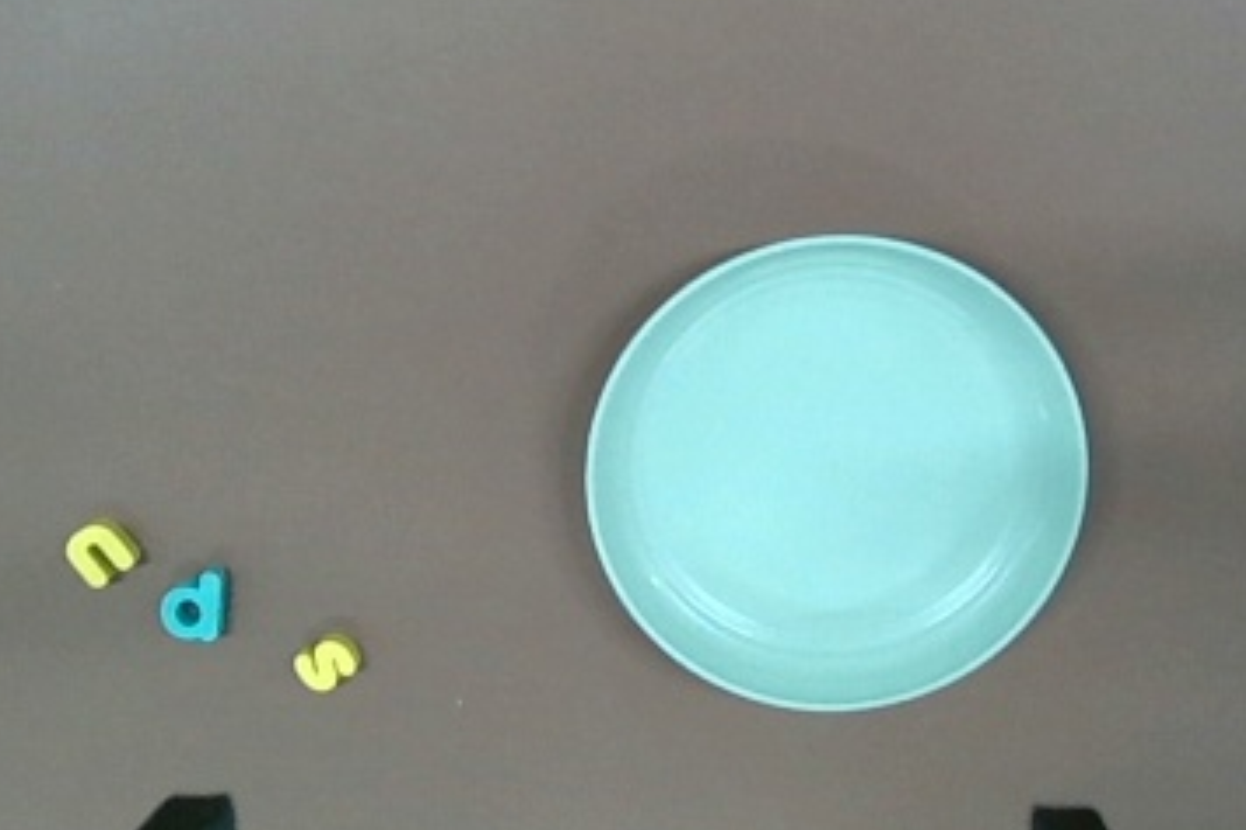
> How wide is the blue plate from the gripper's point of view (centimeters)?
~19.9 cm.
